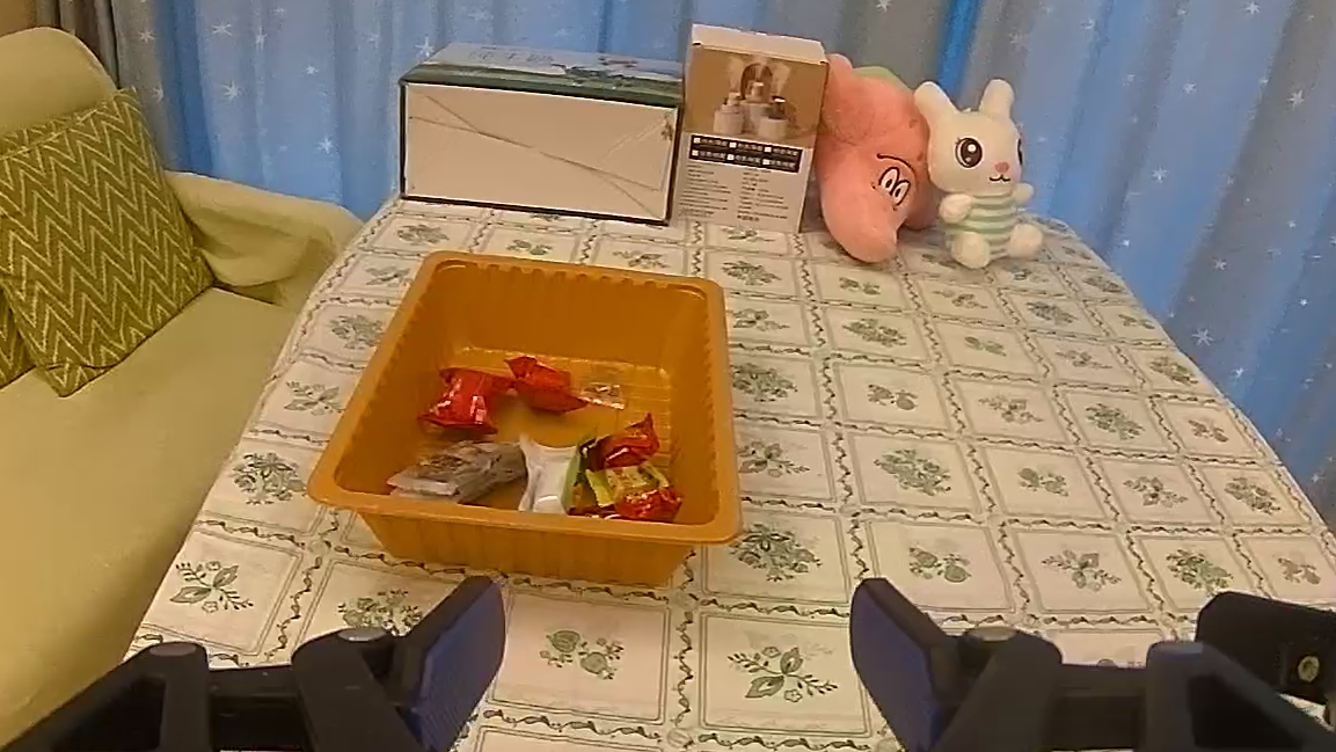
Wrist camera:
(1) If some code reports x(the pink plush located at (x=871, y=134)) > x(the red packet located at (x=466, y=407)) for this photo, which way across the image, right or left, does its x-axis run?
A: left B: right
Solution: B
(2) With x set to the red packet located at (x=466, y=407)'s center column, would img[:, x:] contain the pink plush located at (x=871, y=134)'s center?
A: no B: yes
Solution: B
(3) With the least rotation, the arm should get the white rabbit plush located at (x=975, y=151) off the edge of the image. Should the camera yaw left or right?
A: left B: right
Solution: A
